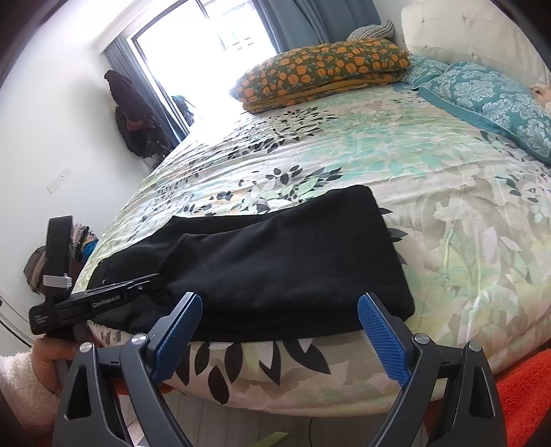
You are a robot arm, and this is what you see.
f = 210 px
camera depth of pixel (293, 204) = 0.352m
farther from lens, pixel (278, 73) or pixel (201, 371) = pixel (278, 73)
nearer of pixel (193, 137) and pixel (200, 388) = pixel (200, 388)
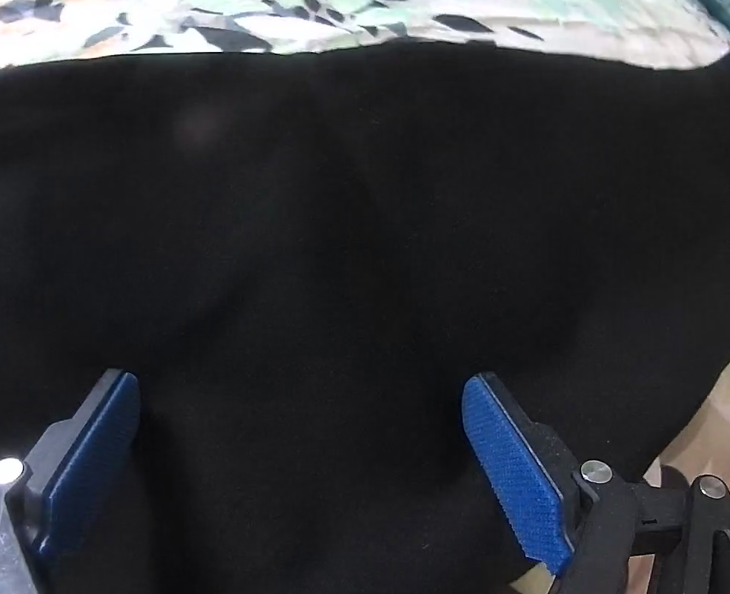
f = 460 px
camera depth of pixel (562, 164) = 0.173m
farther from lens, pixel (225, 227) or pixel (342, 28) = pixel (342, 28)
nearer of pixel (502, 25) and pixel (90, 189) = pixel (90, 189)
